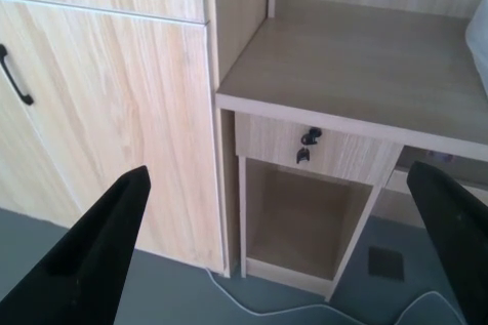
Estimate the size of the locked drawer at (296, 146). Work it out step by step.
Physical size ≈ 28.7 cm
Edge pixels: (236, 134), (394, 166)
Size in the image = sqrt((394 - 236)^2 + (166 - 134)^2) = 161 px
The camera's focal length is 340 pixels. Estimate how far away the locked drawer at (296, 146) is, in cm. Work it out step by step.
Depth = focal length * physical size / size in the image = 340 * 28.7 / 161 = 60.6 cm
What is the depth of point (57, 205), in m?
1.03
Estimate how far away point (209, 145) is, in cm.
65.5
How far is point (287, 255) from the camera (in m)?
1.03
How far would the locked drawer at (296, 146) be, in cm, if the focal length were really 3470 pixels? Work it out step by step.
Depth = focal length * physical size / size in the image = 3470 * 28.7 / 161 = 618.6 cm
